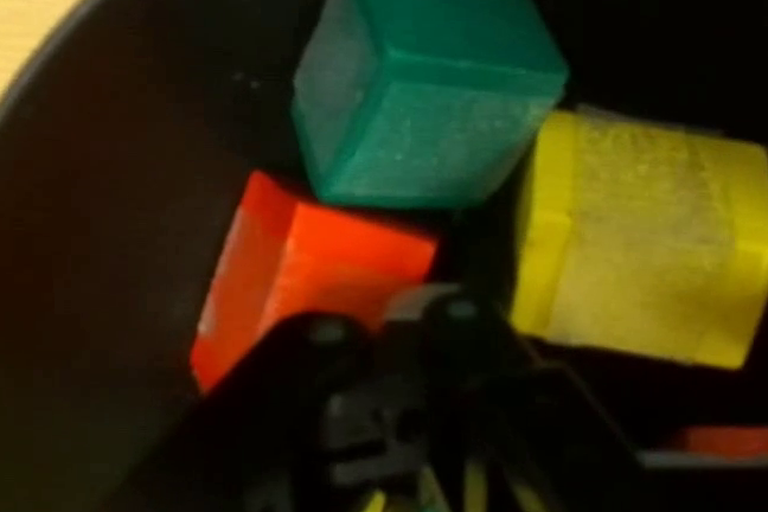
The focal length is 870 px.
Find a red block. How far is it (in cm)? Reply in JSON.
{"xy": [304, 273], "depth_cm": 13.6}
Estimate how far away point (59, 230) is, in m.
0.136
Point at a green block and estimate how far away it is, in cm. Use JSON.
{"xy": [434, 88], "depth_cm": 12.5}
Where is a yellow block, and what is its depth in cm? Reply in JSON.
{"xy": [653, 236], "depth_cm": 13.6}
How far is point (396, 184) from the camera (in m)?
0.139
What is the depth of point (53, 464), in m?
0.138
